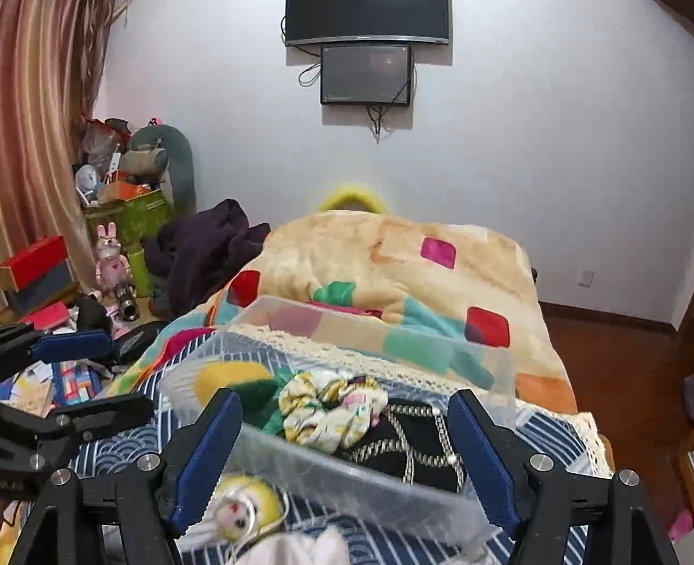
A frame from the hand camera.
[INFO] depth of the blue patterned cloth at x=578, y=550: 14.1 cm
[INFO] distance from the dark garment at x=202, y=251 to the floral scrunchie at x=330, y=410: 64.3 cm
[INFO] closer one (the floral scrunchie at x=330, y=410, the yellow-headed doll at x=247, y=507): the yellow-headed doll
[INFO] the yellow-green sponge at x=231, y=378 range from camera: 22.5 cm
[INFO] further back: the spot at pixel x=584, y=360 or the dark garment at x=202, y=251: the spot at pixel x=584, y=360
